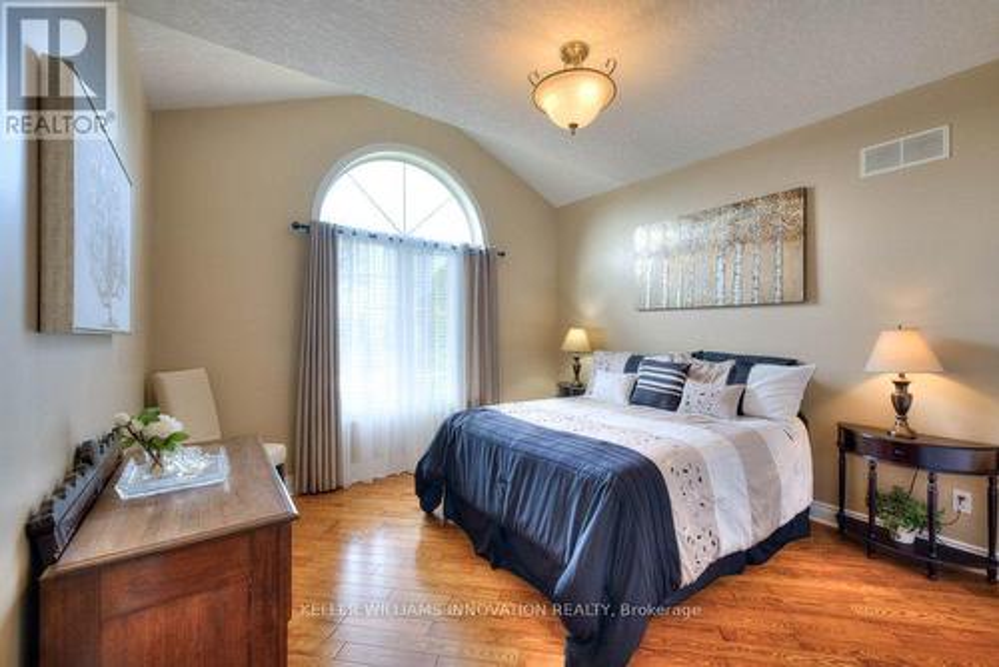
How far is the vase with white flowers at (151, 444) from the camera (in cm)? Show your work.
Edges: (122, 412), (173, 452)
Physical span ~ 21.5 cm
Apparent span = sqrt((173 - 122)**2 + (452 - 412)**2) = 65 px
Focal length ~ 440 px
Depth = focal length * physical span / apparent span = 440 * 21.5 / 65 = 145.5 cm
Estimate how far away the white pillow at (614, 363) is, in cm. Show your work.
Edges: (593, 354), (631, 356)
Physical span ~ 32.6 cm
Apparent span = sqrt((631 - 593)**2 + (356 - 354)**2) = 38 px
Depth = focal length * physical span / apparent span = 440 * 32.6 / 38 = 377.5 cm
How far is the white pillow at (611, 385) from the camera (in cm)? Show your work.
Edges: (590, 382), (632, 390)
Physical span ~ 33.0 cm
Apparent span = sqrt((632 - 590)**2 + (390 - 382)**2) = 43 px
Depth = focal length * physical span / apparent span = 440 * 33.0 / 43 = 337.7 cm
